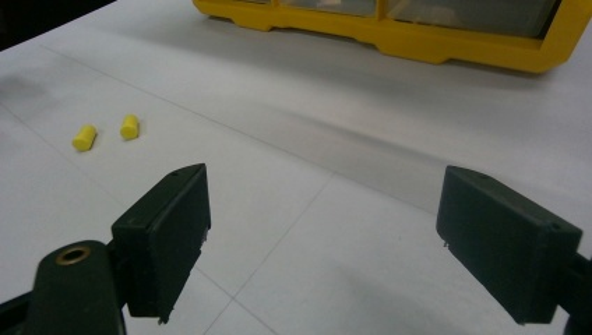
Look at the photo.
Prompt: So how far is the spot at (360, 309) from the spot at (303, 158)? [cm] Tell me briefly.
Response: The distance from the spot at (360, 309) to the spot at (303, 158) is 10cm.

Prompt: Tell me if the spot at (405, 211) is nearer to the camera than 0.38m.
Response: yep

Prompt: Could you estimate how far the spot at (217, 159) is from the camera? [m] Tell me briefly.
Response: The z-distance from the camera to the spot at (217, 159) is 0.22m.

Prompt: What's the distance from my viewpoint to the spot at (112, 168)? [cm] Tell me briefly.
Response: The range from the camera to the spot at (112, 168) is 23cm.

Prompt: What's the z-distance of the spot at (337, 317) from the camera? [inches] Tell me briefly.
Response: The range from the camera to the spot at (337, 317) is 5in.

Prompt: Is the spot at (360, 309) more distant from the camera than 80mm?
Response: yep

